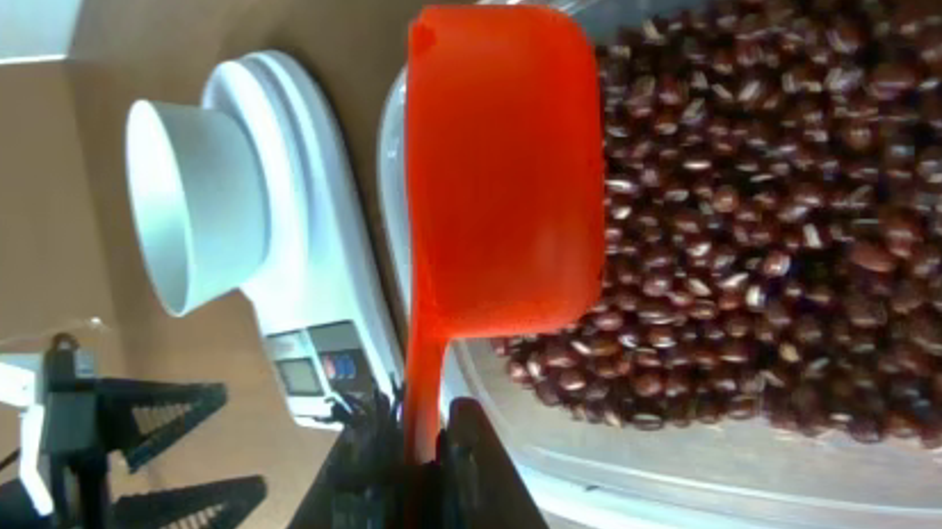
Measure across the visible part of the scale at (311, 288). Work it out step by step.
True size: about 19.2 cm
Edges: (248, 55), (339, 391)
Size in the image = sqrt((339 - 248)^2 + (391 - 55)^2) = 348 px
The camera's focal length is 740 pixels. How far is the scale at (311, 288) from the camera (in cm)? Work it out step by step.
Depth = focal length * true size / size in the image = 740 * 19.2 / 348 = 40.8 cm
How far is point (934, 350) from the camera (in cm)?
12.9
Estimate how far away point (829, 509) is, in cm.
12.2
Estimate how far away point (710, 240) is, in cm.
16.3
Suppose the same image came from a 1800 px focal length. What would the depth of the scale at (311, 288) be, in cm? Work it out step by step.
Depth = focal length * true size / size in the image = 1800 * 19.2 / 348 = 99.3 cm
